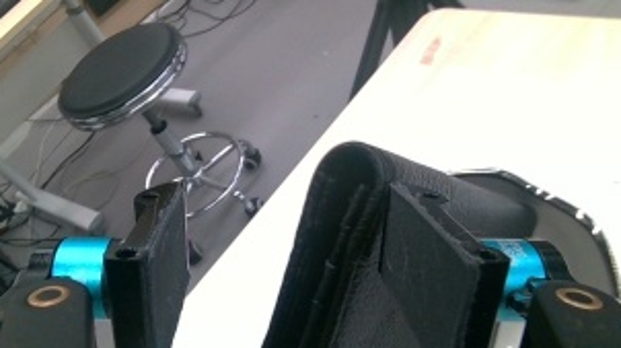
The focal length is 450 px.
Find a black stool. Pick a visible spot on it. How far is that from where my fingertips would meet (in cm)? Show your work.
Where the fingertips would meet: pixel (285, 243), depth: about 11.4 cm
Black stool: pixel (120, 77), depth: about 94.4 cm
Forward = object depth - fingertip depth = 94.4 - 11.4 = 83.0 cm
Right of the fingertips: about -27.9 cm
Down from the fingertips: about -29.8 cm
Total distance = sqrt(forward^2 + right^2 + down^2) = sqrt(83.0^2 + (-27.9)^2 + (-29.8)^2) = 92.5 cm
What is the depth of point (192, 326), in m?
0.39
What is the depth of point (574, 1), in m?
1.28
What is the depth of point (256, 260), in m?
0.40
